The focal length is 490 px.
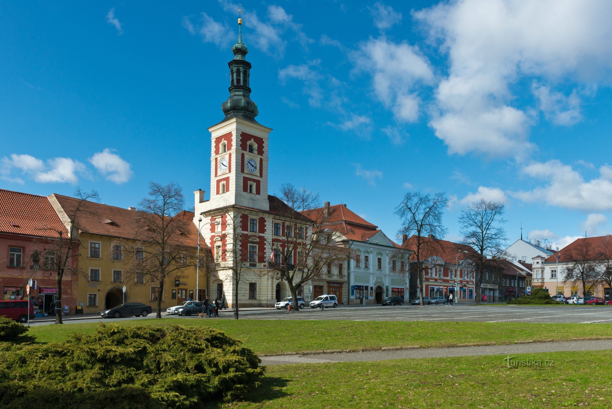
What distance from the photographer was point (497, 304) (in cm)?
6394

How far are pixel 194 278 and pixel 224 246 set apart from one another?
19.4ft

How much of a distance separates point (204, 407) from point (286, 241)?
4587cm

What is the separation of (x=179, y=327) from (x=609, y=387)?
26.4 feet

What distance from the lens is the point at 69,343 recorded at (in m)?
8.80

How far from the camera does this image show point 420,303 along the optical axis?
60.1m

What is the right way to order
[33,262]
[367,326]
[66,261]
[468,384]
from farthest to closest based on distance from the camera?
[33,262], [66,261], [367,326], [468,384]

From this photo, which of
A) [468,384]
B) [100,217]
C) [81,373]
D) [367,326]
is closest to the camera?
[81,373]

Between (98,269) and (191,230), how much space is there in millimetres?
16859

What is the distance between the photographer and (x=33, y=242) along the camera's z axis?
42031 millimetres

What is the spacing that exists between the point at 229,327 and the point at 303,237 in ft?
139

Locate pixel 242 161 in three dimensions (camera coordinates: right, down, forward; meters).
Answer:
(-7.84, -5.28, 60.78)

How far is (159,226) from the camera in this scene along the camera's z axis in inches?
1553

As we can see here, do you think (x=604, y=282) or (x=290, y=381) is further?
(x=604, y=282)

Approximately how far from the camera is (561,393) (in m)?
8.53

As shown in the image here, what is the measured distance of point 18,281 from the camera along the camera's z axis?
40.6 meters

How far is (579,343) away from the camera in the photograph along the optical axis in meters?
16.2

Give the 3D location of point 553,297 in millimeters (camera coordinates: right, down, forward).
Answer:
(36270, 13658, 72625)

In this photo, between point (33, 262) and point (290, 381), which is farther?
point (33, 262)

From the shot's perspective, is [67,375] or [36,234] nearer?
[67,375]

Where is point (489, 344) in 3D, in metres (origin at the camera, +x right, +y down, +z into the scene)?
(5.94, 4.52, 16.00)

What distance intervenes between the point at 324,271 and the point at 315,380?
5735 centimetres

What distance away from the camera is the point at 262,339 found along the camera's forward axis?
723 inches
